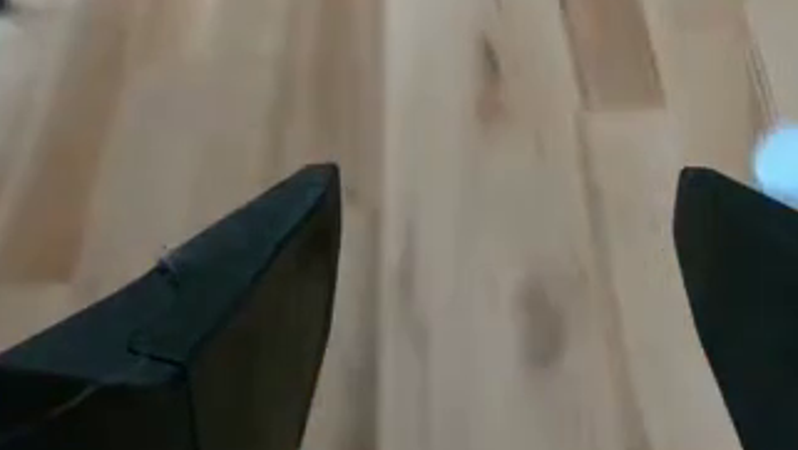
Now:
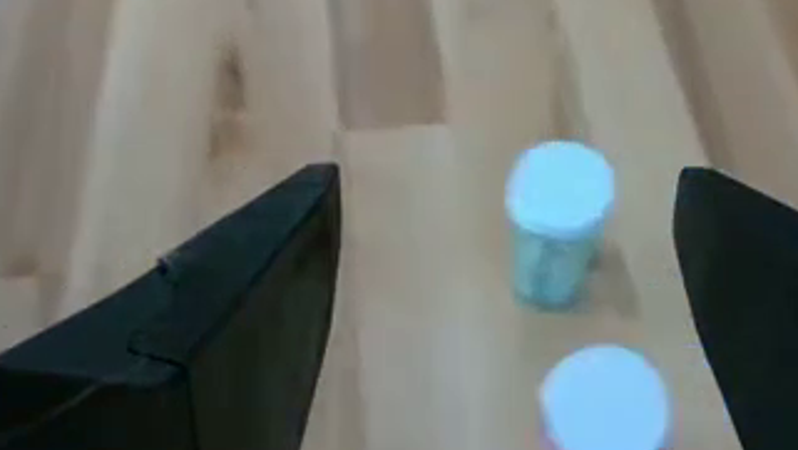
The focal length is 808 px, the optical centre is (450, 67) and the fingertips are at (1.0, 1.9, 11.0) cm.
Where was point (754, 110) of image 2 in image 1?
out of view
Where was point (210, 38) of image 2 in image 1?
[466, 29]
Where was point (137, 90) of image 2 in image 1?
[413, 68]
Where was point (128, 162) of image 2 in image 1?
[416, 126]
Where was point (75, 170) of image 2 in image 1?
[376, 129]
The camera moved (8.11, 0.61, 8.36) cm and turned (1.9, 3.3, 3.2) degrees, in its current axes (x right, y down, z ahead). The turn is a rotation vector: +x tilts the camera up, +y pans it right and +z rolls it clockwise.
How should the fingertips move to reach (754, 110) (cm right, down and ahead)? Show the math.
Same point in image 1: out of view, so can't triangulate
Estimated depth ≈ 29.4 cm
Right of the camera = (x - centre x) × depth / focal length = (754 - 450) × 29.4 / 808 = 11.1 cm
Down from the camera = (y - centre y) × depth / focal length = (110 - 67) × 29.4 / 808 = 1.6 cm
From the fingertips = (right, down, depth) - fingertips = (11.1, 1.6, 29.4) - (1.0, 1.9, 11.0) = (10.1, -0.3, 18.4) cm
Between the fingers? no
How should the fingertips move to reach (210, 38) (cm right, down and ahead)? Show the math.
Same point in image 1: (466, 29)
Lens distortion: small
Corrected for the turn = (466, 29) rotated by (-1.9, -3.3, -3.2) degrees = (418, 56)
Parallax in x = 418 - 210 = 208 px
Pixels from centre = 418 - 450 = -32 px
Depth = (focal length × move right - pixels from centre × move ahead) / parallax = (808 × 8.11 - (-32) × 8.36) / 208 = (6552.88 - (-267.52)) / 208 = 6820.4 / 208 = 32.8 cm
Right of the camera = (x - centre x) × depth / focal length = (210 - 450) × 32.8 / 808 = -9.7 cm
Down from the camera = (y - centre y) × depth / focal length = (38 - 67) × 32.8 / 808 = -1.2 cm
From the fingertips = (right, down, depth) - fingertips = (-9.7, -1.2, 32.8) - (1.0, 1.9, 11.0) = (-10.7, -3.1, 21.8) cm
Between the fingers? no
